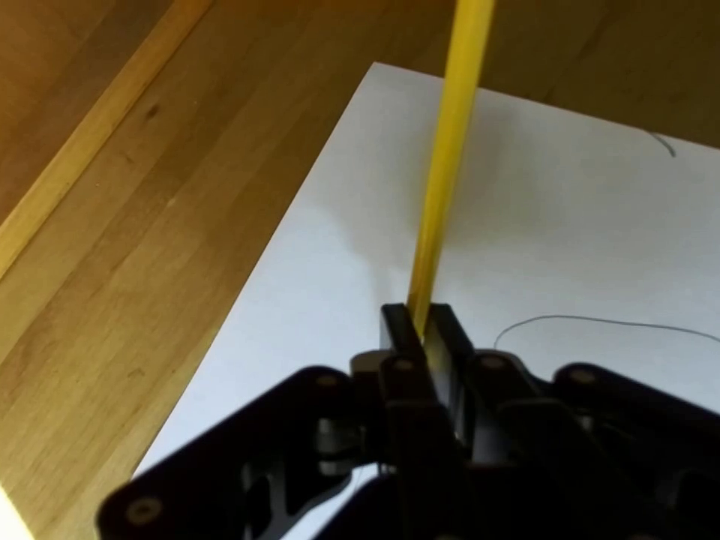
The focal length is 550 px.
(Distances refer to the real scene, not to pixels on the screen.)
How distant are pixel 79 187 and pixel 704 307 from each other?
29.2cm

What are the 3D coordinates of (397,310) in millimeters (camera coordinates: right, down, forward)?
(11, 12, 165)

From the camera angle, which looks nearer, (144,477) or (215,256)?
(144,477)

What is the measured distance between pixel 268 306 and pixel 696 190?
0.17 metres

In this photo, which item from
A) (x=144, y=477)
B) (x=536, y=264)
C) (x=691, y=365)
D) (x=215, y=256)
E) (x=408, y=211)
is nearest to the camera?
(x=144, y=477)

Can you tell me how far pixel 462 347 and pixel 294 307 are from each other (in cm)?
10.5

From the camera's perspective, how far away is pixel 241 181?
26.1 centimetres

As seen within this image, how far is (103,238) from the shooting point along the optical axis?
0.911 ft

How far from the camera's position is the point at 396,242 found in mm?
226

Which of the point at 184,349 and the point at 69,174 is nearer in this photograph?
the point at 184,349

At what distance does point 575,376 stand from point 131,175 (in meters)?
0.24

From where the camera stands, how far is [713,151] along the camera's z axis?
199 mm

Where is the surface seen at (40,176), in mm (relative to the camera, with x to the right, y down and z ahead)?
(-169, -49, 280)

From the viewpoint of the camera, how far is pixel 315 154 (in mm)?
253

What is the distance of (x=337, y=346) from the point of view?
8.66 inches

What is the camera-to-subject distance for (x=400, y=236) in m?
0.23

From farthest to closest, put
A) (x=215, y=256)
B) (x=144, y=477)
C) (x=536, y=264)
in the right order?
(x=215, y=256) → (x=536, y=264) → (x=144, y=477)

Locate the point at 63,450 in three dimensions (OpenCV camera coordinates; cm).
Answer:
(-13.7, 8.3, 24.5)

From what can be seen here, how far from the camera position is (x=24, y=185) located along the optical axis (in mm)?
281

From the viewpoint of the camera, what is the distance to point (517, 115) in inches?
8.91

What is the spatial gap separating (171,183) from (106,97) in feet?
0.21

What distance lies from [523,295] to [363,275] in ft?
0.20

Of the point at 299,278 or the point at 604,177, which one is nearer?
the point at 604,177
